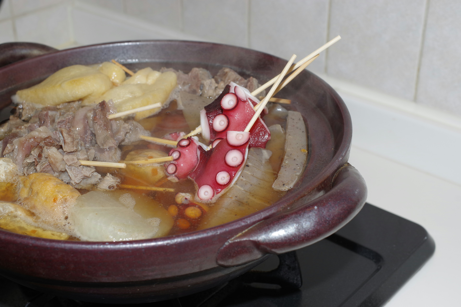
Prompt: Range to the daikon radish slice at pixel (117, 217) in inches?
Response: 19.5 inches.

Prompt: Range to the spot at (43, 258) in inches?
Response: 16.8 inches.

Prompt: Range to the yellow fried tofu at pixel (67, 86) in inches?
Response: 24.4 inches.

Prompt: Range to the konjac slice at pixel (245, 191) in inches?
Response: 20.7 inches.

